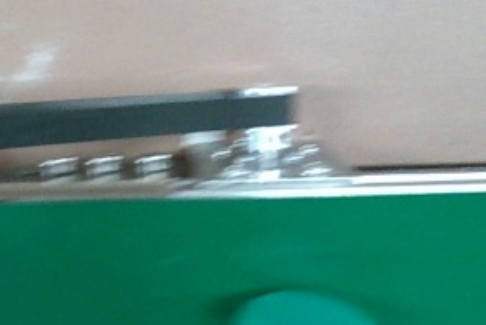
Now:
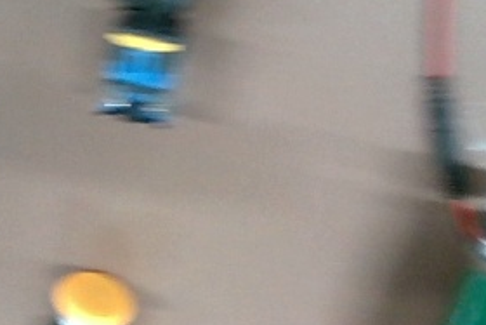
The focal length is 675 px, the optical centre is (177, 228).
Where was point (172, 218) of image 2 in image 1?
out of view
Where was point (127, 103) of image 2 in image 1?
out of view
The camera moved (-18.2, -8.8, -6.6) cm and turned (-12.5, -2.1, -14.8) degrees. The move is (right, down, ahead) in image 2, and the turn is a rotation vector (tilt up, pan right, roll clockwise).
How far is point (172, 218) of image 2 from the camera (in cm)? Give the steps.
Same point in image 1: out of view, so can't triangulate
Depth ≈ 34.4 cm
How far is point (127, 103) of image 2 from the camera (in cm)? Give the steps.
Same point in image 1: out of view, so can't triangulate
Depth ≈ 28.3 cm
